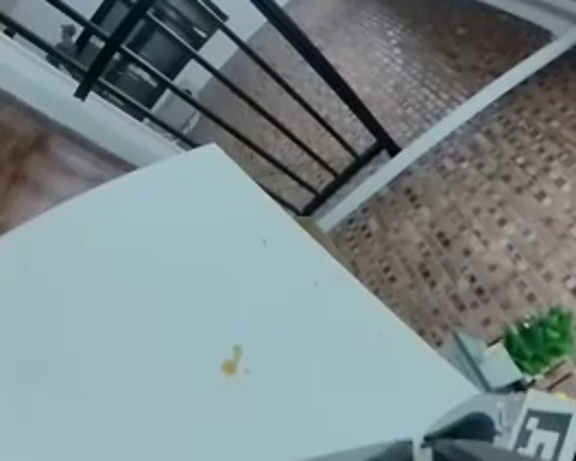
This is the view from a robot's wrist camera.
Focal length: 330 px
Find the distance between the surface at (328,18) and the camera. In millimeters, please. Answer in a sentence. Seen from the camera, the surface at (328,18) lies at a depth of 3796 millimeters.
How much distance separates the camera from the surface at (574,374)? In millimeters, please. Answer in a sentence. In this image, the depth of the surface at (574,374) is roughly 854 millimeters.
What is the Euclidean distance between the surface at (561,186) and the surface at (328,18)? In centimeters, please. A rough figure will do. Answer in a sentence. The distance separating the surface at (561,186) and the surface at (328,18) is roughly 363 centimeters.
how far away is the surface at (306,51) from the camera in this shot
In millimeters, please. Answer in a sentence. The surface at (306,51) is at a depth of 1489 millimeters.
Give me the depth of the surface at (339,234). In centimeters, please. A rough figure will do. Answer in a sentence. The surface at (339,234) is at a depth of 208 centimeters.
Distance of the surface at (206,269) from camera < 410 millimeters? Yes.
